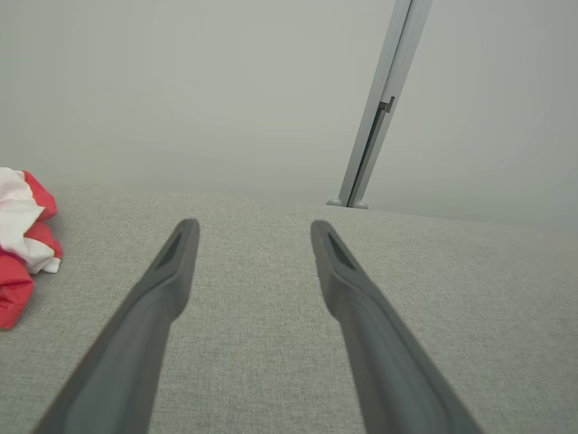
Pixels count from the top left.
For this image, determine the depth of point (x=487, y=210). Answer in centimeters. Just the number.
83.8
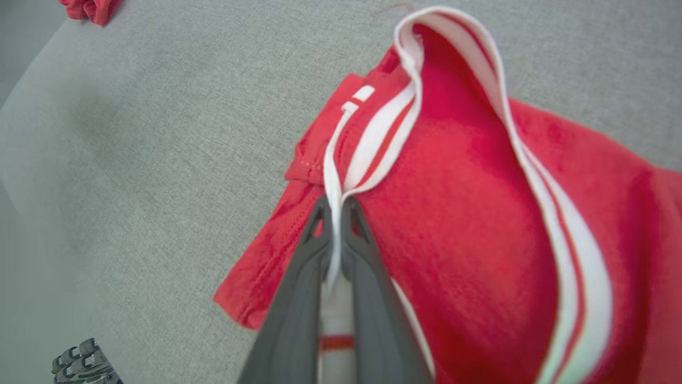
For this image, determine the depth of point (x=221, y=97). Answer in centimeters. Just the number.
18.6
